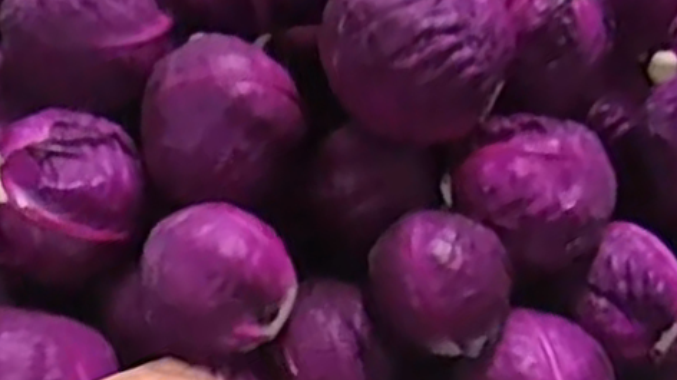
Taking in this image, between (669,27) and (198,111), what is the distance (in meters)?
0.40

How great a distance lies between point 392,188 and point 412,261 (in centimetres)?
7.6

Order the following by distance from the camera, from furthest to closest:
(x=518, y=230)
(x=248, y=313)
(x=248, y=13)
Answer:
(x=248, y=13), (x=518, y=230), (x=248, y=313)

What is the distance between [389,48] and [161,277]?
0.20m

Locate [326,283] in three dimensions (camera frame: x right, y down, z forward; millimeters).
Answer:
(-8, 62, 675)

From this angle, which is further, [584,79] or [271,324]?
[584,79]

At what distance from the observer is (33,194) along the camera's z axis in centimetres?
63.6

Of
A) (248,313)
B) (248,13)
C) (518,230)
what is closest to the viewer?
(248,313)

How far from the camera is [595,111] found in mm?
781

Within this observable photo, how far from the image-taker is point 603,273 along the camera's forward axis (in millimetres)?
719

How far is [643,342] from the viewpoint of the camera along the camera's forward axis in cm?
71.5

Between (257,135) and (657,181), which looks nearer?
(257,135)

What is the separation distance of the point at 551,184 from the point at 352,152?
139 millimetres

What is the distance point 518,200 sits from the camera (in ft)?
2.22

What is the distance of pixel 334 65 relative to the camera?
0.66m

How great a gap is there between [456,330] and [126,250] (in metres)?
0.21

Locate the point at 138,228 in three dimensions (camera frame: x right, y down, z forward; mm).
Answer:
(-128, 25, 649)

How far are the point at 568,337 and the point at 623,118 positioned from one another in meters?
0.20

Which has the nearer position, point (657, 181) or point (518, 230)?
point (518, 230)

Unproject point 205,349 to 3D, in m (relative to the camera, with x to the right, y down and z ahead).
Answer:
(-0.081, 0.097, 0.611)

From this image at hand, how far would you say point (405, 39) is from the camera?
61.5 cm

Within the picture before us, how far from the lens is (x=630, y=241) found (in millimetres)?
740

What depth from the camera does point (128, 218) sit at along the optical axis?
2.120 ft
